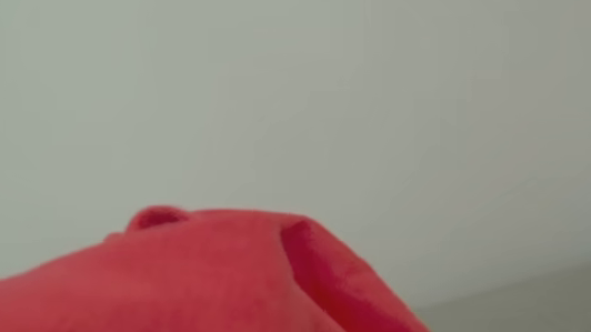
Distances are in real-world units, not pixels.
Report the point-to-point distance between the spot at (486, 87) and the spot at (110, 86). 49.0 cm
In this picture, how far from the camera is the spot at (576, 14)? 83.2 cm
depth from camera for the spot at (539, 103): 82.8 cm
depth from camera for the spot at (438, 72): 77.0 cm
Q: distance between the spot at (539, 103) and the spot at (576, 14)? 12.1 cm
